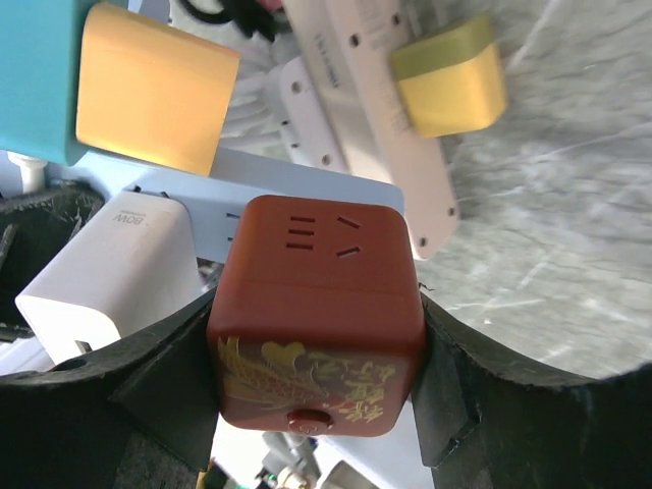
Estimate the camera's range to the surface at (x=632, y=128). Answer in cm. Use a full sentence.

The distance between the lens and the surface at (x=632, y=128) is 16.4 cm.

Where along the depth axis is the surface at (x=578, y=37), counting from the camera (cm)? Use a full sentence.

In this image, the depth of the surface at (x=578, y=37) is roughly 15.6 cm.

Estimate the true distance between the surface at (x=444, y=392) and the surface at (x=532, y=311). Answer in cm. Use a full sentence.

The segment joining the surface at (x=444, y=392) and the surface at (x=532, y=311) has a length of 20.1 cm.

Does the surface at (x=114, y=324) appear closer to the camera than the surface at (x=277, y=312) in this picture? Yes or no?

no

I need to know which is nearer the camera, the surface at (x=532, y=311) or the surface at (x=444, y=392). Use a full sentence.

When the surface at (x=532, y=311) and the surface at (x=444, y=392) are compared by distance to the camera, the closer is the surface at (x=444, y=392).

